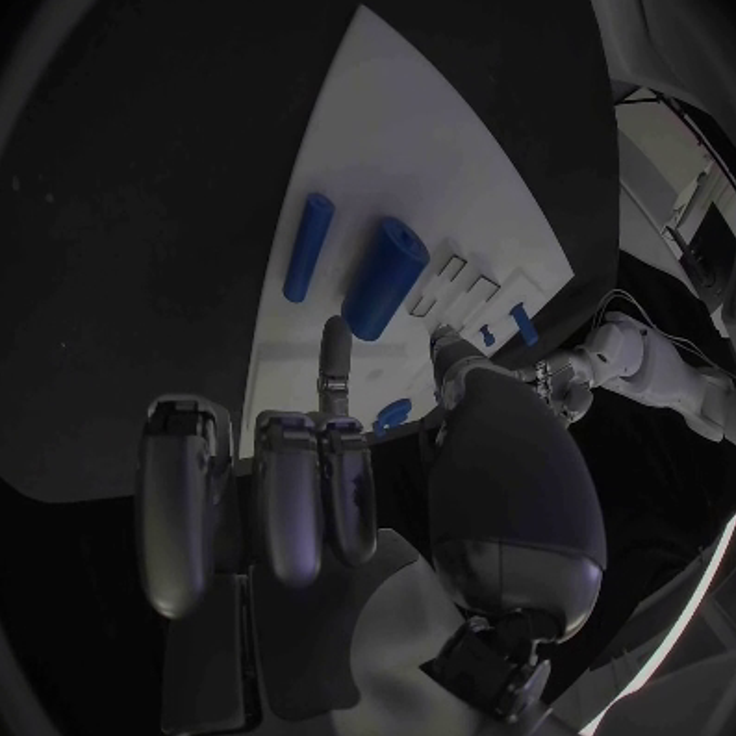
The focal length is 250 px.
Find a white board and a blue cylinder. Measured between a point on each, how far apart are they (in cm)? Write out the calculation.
White board: at (399, 110), depth ≈ 7.3 cm
Blue cylinder: at (317, 212), depth ≈ 8.9 cm
Difference in the image plane ≈ 4.3 cm
Depth difference = 8.9 - 7.3 = 1.6 cm
Distance = √(difference in the image plane² + depth difference²) = √(4.3² + 1.6²) = 4.6 cm
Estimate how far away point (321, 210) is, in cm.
8.9
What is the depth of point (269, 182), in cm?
8.2
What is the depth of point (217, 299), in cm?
11.3
